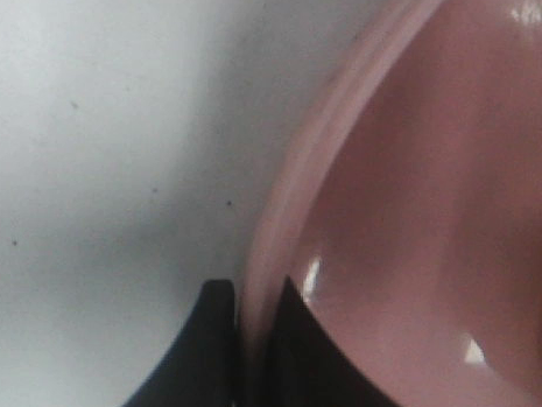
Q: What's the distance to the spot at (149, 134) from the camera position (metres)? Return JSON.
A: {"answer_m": 0.115}
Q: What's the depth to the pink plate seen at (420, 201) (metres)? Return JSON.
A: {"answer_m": 0.123}
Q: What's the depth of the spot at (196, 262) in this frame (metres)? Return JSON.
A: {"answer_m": 0.128}
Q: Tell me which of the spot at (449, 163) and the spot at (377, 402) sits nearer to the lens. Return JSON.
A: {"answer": "spot at (377, 402)"}
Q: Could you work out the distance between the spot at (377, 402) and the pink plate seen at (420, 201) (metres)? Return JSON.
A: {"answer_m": 0.055}
